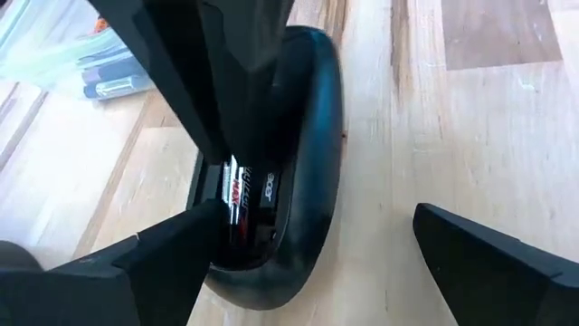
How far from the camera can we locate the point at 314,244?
0.093 meters

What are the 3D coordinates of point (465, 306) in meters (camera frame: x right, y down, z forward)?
(0.046, 0.037, 0.077)

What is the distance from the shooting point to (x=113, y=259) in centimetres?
6.1

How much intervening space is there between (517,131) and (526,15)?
6.3 cm

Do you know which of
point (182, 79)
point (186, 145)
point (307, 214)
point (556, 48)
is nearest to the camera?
point (182, 79)

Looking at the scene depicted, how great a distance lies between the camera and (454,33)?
0.472 ft

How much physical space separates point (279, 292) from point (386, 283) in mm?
43

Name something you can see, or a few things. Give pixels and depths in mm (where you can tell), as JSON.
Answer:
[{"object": "clear packet", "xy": [86, 63]}, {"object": "battery", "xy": [240, 198], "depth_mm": 102}]

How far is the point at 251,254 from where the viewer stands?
0.322ft

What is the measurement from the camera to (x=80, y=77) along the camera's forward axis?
187 mm

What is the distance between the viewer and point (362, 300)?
109 millimetres

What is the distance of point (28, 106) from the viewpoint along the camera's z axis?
0.783 ft

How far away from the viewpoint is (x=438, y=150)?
12.5cm

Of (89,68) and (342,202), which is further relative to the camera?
(89,68)

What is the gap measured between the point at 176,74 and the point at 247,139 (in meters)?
0.026

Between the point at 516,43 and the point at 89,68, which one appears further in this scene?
the point at 89,68

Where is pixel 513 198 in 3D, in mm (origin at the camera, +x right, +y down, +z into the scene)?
(83, 13, 109)

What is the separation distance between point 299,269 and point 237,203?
0.101ft
